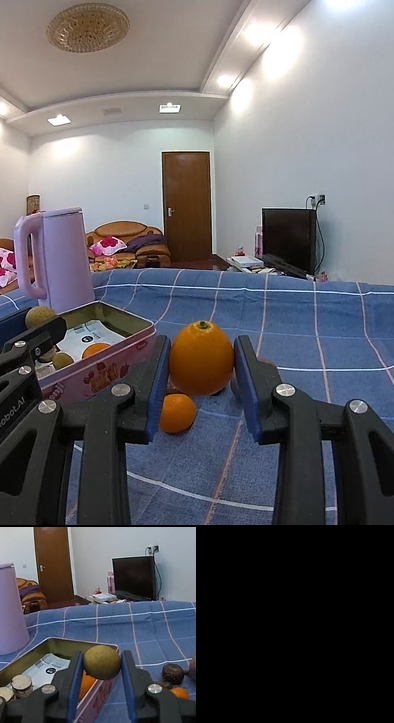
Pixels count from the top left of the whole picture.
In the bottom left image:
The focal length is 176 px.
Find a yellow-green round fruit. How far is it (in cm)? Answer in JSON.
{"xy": [102, 662], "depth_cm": 10.8}
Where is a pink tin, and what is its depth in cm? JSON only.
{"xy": [91, 716], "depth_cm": 18.4}
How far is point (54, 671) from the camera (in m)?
0.299
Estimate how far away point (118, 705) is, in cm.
21.5
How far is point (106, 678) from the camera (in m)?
0.109
